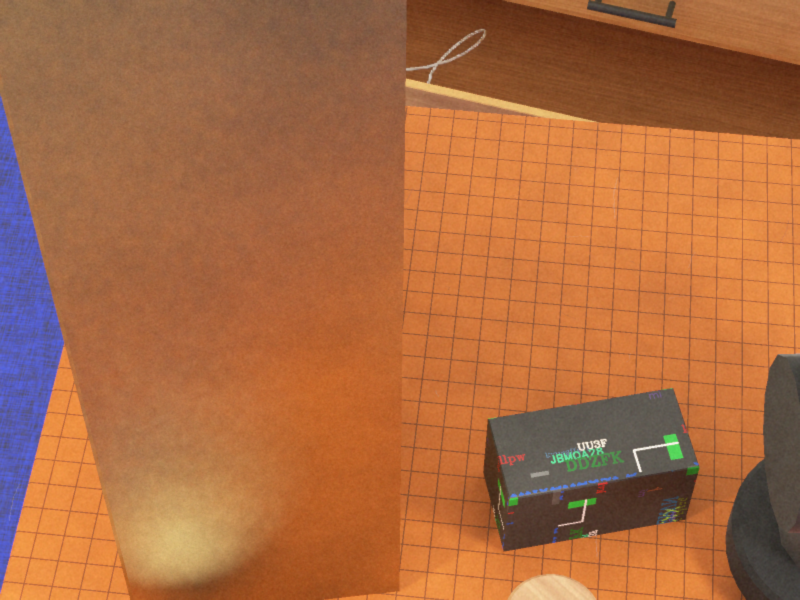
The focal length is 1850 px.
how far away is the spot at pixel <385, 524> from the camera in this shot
~1.160 m

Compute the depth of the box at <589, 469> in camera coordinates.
~1.210 m

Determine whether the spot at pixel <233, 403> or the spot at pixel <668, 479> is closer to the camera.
the spot at pixel <233, 403>

